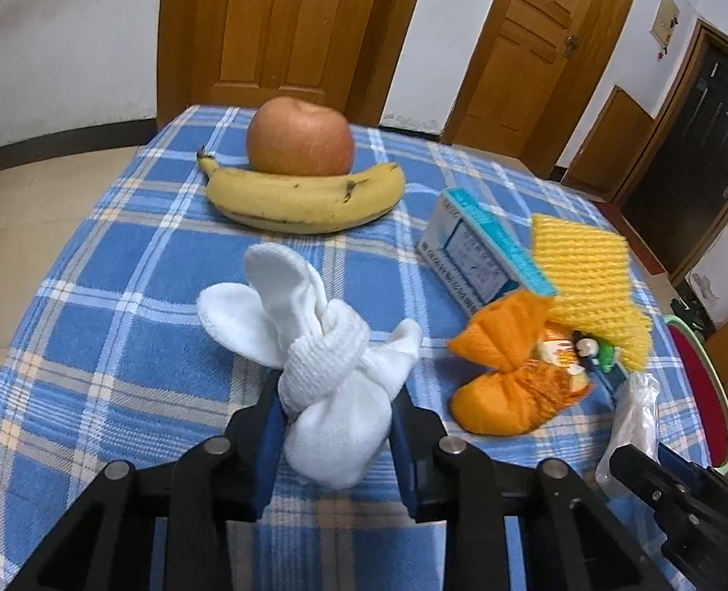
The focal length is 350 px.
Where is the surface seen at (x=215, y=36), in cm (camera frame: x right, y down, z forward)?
(-62.9, -114.5, 109.5)

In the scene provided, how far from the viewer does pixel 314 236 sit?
0.211m

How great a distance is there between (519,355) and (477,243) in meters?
0.066

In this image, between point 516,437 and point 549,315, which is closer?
point 516,437

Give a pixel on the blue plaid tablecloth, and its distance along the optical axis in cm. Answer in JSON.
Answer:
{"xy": [119, 326], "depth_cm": 13.8}

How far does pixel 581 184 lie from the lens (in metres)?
2.204

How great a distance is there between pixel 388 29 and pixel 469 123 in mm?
891

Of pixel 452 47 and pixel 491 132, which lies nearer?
pixel 452 47

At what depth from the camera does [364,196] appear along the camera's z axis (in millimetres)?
204

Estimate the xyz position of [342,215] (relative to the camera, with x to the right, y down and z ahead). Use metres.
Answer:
(-0.012, -0.047, 0.199)

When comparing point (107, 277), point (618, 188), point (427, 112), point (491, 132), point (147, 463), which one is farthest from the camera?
point (618, 188)

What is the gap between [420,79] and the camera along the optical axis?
1.335 meters

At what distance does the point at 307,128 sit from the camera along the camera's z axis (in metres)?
0.194

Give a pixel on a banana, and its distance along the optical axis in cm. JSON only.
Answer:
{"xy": [304, 197], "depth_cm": 18.7}

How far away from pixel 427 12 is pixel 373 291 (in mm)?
1485

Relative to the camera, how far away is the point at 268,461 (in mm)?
77

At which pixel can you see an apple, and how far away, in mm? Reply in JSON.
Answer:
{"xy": [301, 137], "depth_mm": 193}

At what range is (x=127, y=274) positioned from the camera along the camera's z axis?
6.18 inches

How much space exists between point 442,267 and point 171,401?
0.168m

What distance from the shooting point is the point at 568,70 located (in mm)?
1577
